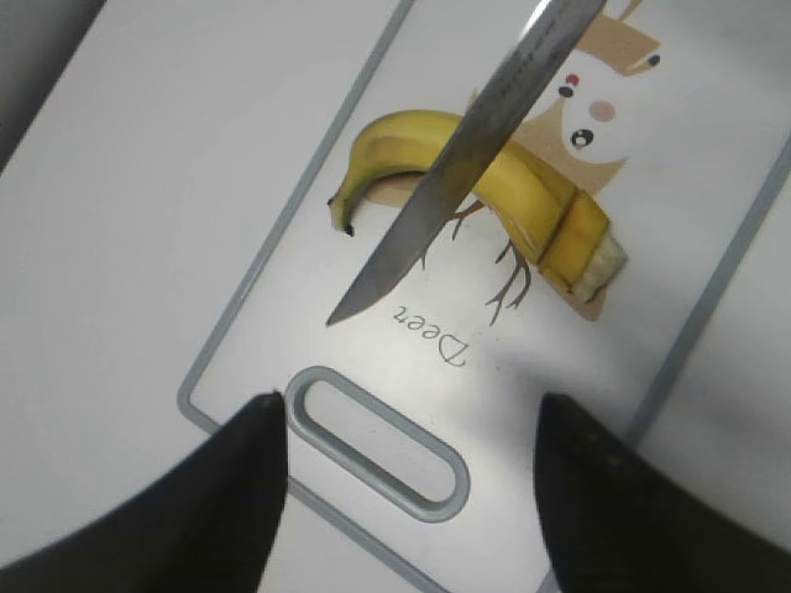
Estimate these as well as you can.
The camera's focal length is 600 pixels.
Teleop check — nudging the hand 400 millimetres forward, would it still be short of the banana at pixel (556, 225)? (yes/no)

no

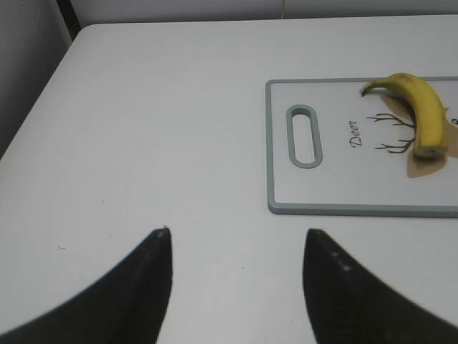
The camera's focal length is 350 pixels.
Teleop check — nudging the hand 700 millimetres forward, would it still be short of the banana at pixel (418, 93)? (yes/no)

no

